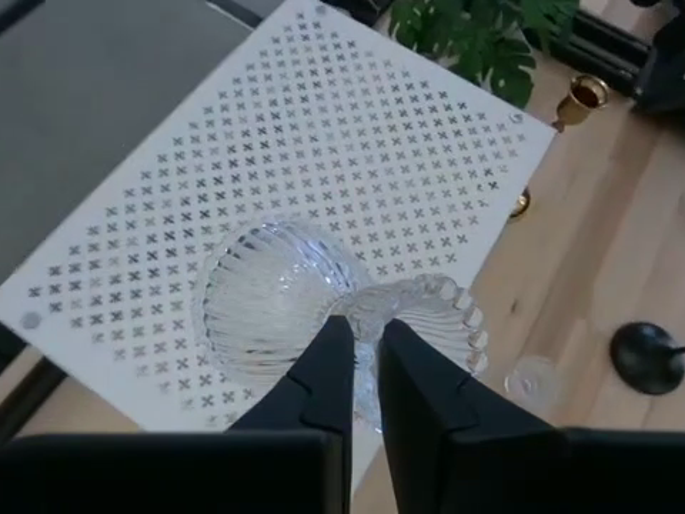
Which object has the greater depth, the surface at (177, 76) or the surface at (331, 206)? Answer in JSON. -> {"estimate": "surface at (177, 76)"}
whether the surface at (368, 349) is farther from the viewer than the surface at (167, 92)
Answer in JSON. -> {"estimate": false}
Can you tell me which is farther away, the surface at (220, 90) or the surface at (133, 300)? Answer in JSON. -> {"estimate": "surface at (220, 90)"}
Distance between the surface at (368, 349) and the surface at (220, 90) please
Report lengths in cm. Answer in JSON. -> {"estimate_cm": 28.9}
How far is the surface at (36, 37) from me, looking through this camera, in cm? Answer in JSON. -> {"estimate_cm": 152.7}
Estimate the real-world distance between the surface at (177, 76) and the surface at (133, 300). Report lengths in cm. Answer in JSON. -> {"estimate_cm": 147.0}
